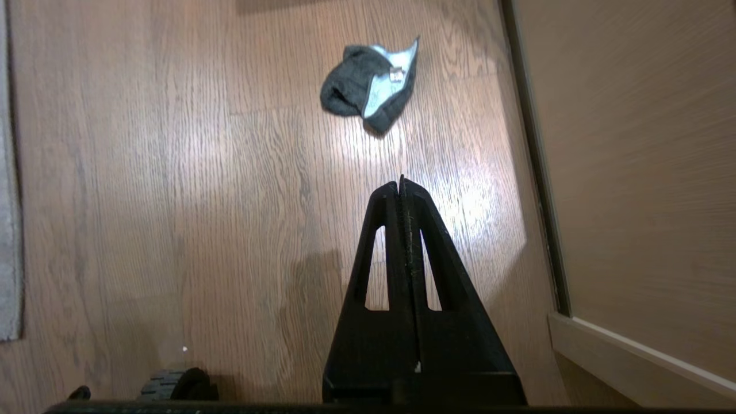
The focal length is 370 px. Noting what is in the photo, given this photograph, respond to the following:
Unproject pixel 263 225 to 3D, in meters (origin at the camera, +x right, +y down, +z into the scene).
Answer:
(-0.170, 0.039, 0.619)

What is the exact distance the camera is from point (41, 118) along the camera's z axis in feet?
2.161

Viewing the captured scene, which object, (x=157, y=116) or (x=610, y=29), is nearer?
(x=610, y=29)

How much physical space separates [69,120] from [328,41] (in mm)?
483

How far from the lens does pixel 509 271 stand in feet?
1.950

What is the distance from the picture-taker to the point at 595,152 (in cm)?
43.6

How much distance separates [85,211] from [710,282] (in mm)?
847

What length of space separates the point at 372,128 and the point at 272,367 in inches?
16.83

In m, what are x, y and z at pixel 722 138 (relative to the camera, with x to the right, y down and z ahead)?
(0.273, -0.048, 0.274)

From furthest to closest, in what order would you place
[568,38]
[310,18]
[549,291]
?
[310,18]
[549,291]
[568,38]

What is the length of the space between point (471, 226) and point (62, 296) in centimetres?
70.4

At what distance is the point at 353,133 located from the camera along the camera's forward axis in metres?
0.627

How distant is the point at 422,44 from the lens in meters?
0.639

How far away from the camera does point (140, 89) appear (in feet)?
2.148

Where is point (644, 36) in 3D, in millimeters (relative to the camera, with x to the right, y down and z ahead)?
(261, -153, 338)

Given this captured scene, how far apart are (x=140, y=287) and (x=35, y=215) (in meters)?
0.231

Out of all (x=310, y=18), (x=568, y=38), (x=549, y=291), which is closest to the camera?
(x=568, y=38)

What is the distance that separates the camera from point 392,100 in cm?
59.7

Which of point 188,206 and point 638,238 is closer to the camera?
point 638,238

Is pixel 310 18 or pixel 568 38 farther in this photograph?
pixel 310 18

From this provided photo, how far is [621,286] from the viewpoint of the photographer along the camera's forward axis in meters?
0.416

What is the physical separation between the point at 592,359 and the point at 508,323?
0.134 m

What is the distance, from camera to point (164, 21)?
0.667m
